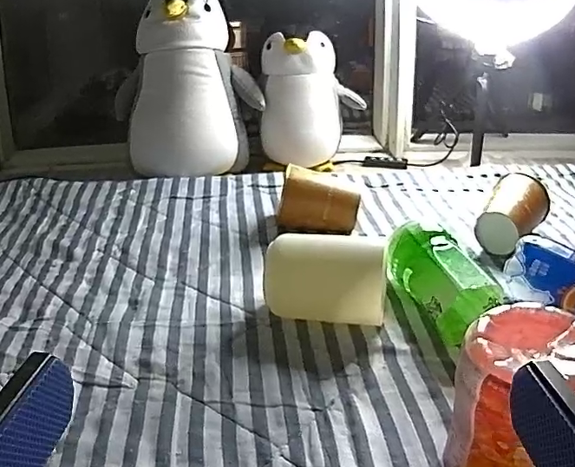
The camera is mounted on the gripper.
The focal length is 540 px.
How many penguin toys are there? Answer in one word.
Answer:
Two
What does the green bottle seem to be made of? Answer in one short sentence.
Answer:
It seems to be made of clear green plastic.
Report the depth value at the striped blanket at x=160, y=443.
Answer:
32.8 centimetres.
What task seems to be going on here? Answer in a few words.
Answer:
Picking up scattered items
Camera-to-surface at x=8, y=466 range?
Answer:
8.2 centimetres.
How far is the striped blanket at x=160, y=443 away from the surface at x=562, y=219?
Answer:
54.0 centimetres.
